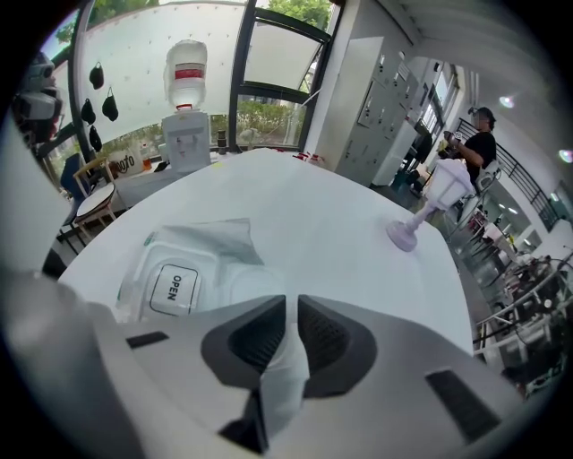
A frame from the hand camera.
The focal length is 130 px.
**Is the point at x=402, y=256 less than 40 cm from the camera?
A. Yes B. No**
A.

